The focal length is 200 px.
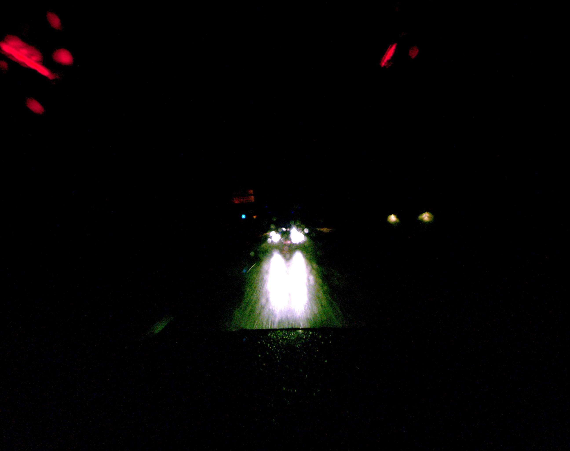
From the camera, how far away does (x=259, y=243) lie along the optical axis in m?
19.1

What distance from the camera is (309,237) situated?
26499 millimetres

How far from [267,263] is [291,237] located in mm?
4951

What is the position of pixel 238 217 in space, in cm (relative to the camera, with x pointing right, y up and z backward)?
(-1264, 278, -5348)

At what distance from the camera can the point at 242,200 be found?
16761mm

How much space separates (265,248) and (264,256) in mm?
4384

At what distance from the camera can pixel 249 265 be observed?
887 cm

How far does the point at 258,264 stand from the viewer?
29.5 ft

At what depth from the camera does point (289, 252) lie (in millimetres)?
12867

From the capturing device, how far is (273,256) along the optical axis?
11236mm

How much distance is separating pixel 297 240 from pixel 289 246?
79.8 inches

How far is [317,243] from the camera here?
17725mm

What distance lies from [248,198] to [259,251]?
5.39 meters

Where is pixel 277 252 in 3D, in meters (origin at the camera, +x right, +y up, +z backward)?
(-0.58, -1.64, -13.15)

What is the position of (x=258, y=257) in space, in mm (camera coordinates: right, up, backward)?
(-1533, -1645, -11177)

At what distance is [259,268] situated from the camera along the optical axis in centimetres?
808
